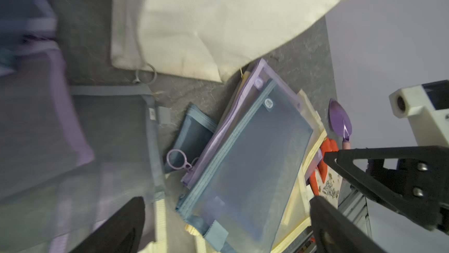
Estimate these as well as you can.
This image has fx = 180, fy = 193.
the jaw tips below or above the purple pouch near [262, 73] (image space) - below
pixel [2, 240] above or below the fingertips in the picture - below
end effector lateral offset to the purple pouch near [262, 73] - right 0.068 metres
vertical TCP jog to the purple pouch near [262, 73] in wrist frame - up 0.002 metres
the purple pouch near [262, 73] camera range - 0.296 metres
